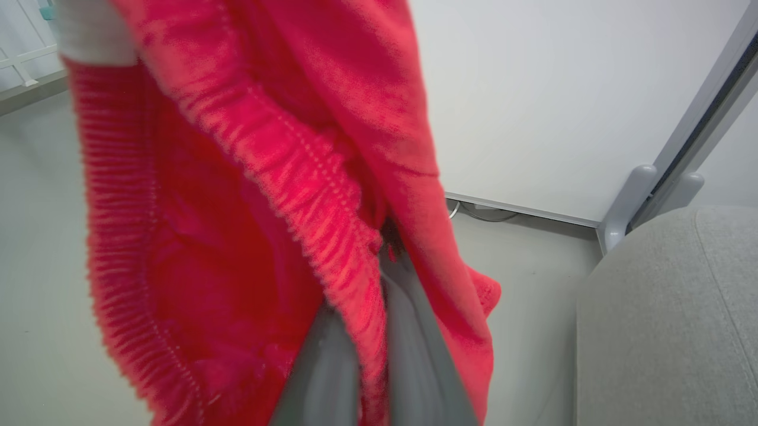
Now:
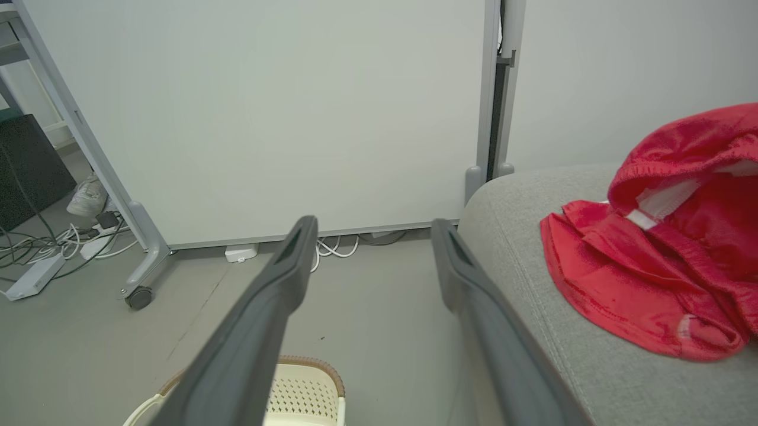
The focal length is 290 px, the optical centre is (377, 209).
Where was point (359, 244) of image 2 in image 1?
[458, 211]
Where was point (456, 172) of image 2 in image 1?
[619, 169]
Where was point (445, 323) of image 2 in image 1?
[540, 337]
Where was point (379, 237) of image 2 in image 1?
[480, 210]
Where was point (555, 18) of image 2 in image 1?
out of view
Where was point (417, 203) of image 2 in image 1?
[548, 189]
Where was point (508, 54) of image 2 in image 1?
out of view
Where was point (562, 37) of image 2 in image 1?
out of view
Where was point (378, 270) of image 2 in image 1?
[474, 247]
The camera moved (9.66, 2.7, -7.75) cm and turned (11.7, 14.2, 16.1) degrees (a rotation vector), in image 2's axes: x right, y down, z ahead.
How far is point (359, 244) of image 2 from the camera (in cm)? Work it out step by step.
In image 1: (458, 211)
Lens distortion: small
With the camera's turn undone = (458, 211) rotated by (-11.7, -14.2, -16.1) degrees = (391, 257)
Shift in x = 391 - 359 = 32 px
Pixels from centre = 391 - 377 = 14 px
Depth = (focal length · move right - pixels from centre · move ahead) / shift = (290 · 9.66 - 14 · (-7.75)) / 32 = (2801.4 - (-108.5)) / 32 = 2909.9 / 32 = 90.9 cm
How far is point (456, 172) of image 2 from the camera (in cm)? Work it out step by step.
In image 1: (619, 169)
Lens distortion: too large to triangulate
Estimated depth ≈ 74.1 cm
